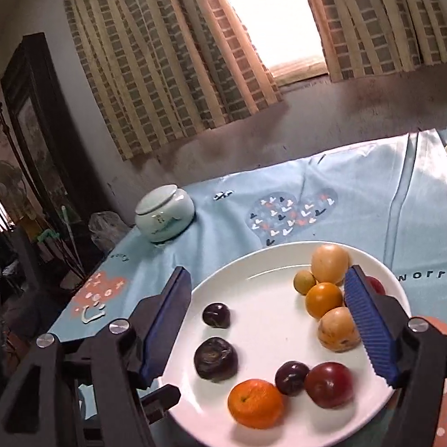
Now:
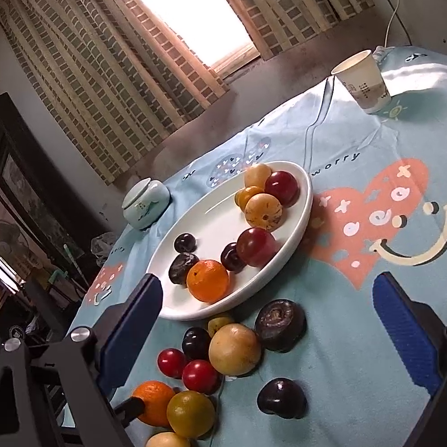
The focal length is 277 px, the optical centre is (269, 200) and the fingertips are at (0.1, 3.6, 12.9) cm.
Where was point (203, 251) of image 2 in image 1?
[241, 334]
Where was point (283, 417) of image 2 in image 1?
out of view
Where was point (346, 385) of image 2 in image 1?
out of view
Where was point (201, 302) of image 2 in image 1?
[240, 423]
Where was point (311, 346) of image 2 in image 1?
out of view
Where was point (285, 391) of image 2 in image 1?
out of view
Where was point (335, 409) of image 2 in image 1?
out of view
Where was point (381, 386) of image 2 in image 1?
out of view
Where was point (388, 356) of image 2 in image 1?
out of view
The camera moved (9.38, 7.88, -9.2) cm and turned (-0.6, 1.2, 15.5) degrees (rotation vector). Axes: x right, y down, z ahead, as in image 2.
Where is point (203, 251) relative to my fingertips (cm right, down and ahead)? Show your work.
Same point in image 1: (241, 334)
Lens distortion: too large to triangulate
Depth by eye ~ 36.9 cm
Right of the camera ~ -9.1 cm
Down from the camera ~ 7.1 cm
Offset = (right, down, depth) - fingertips = (-9.1, 7.1, 36.9) - (0.1, 3.6, 12.9) = (-9.2, 3.5, 24.0) cm
Between the fingers? no
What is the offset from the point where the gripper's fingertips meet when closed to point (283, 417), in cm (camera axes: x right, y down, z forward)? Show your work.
Same point in image 1: out of view, so can't triangulate
Depth by eye ~ 13.8 cm
Right of the camera ~ 0.9 cm
Down from the camera ~ 14.0 cm
Offset = (right, down, depth) - fingertips = (0.9, 14.0, 13.8) - (0.1, 3.6, 12.9) = (0.8, 10.4, 0.9) cm
Between the fingers? no
